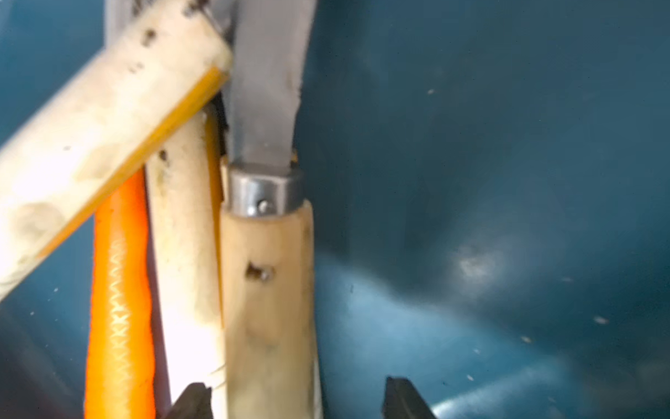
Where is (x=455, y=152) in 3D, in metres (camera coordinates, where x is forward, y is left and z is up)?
(0.100, -0.031, 0.014)

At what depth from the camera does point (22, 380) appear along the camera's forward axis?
6.00 inches

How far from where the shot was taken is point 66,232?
8.1cm

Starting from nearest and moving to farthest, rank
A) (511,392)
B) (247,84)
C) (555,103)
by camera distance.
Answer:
(247,84), (555,103), (511,392)

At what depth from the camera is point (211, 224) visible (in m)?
0.10

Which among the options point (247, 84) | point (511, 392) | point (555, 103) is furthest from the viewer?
point (511, 392)

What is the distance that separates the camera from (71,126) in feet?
0.23

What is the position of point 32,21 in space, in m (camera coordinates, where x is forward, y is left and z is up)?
(0.108, 0.098, 0.057)

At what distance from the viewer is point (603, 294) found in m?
0.11

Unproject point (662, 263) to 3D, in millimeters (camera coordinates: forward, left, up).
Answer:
(102, -81, -12)

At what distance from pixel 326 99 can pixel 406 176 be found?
0.097 feet

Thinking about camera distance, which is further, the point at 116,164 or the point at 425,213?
the point at 425,213

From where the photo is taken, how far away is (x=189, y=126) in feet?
0.30

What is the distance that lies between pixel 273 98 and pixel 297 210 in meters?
0.02

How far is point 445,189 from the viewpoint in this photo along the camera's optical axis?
104mm

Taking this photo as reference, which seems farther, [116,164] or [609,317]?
[609,317]

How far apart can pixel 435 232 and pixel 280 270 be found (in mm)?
52

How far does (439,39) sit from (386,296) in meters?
0.07

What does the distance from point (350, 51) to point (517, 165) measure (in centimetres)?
5.0

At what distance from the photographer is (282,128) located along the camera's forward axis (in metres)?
0.07

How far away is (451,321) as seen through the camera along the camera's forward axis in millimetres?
119

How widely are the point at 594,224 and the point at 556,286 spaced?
0.02 metres

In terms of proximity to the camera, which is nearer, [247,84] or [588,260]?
[247,84]
